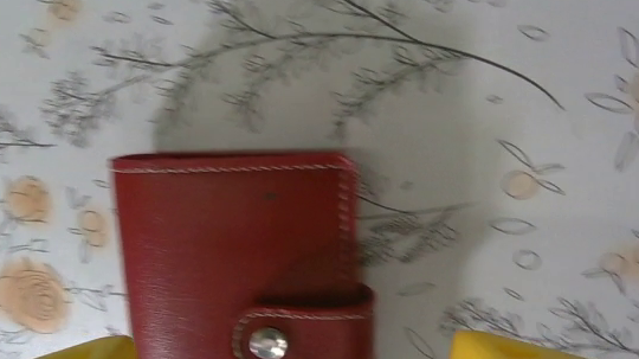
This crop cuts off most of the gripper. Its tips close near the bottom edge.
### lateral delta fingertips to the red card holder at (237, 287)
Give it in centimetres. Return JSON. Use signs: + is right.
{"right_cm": -1.6}

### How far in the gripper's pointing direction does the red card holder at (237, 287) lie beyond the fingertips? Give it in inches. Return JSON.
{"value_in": 1.5}

